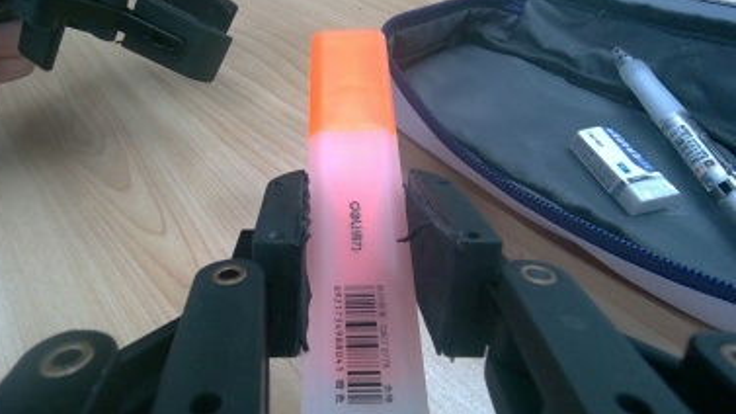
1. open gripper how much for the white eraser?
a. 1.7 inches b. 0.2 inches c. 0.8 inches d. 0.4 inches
c
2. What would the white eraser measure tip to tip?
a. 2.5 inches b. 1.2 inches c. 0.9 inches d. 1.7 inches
d
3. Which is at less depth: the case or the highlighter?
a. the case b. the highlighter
b
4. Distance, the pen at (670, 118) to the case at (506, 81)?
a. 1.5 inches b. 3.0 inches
b
